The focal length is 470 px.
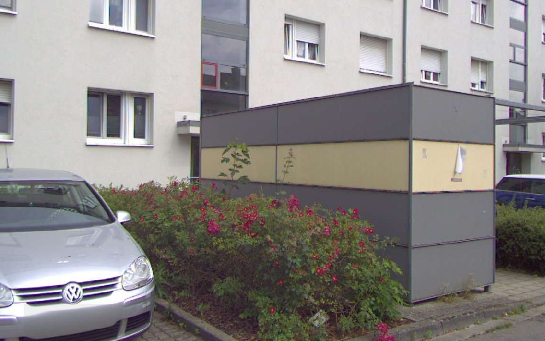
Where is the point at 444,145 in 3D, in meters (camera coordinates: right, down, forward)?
(1.93, -0.27, 5.58)

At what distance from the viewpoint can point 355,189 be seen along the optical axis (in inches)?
222

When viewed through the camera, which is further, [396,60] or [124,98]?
[396,60]

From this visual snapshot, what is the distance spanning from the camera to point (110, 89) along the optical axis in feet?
38.3

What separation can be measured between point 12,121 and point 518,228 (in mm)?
9936

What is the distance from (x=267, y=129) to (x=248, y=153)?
1.91ft

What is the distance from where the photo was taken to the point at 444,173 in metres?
5.56

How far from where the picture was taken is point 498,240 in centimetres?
766

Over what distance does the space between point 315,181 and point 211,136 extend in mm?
2680

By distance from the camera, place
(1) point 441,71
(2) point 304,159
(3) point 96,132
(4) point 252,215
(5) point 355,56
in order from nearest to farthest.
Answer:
(4) point 252,215 < (2) point 304,159 < (3) point 96,132 < (5) point 355,56 < (1) point 441,71

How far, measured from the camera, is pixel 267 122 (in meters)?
6.96

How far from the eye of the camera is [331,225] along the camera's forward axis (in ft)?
15.3

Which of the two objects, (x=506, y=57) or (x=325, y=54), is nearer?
(x=325, y=54)

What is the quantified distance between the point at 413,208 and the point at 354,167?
815 mm

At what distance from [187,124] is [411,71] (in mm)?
10411

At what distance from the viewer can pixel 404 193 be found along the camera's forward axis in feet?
16.8

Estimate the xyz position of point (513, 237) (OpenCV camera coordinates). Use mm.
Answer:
(3559, 941, 7518)

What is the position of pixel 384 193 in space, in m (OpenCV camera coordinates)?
(1.21, 0.24, 5.38)

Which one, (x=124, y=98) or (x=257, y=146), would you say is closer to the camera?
(x=257, y=146)

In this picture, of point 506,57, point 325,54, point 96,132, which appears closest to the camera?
point 96,132

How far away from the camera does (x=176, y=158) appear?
12574 mm

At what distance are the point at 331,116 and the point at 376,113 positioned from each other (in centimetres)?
72

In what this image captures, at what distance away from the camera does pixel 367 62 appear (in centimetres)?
1756
